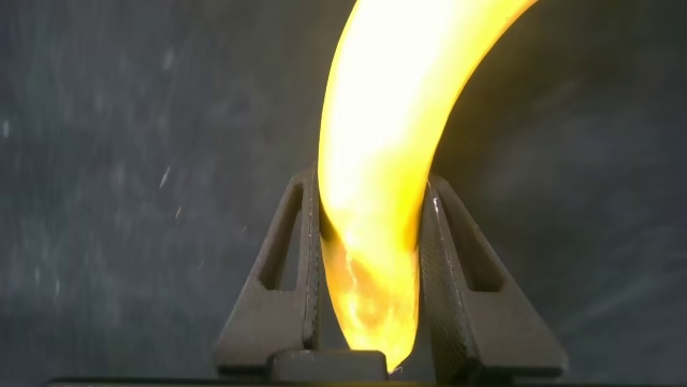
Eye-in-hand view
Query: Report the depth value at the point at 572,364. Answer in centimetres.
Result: roughly 25.2 cm
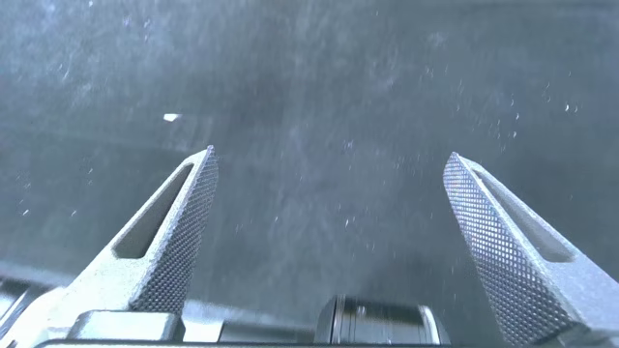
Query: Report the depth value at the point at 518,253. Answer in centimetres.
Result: roughly 8.6 cm
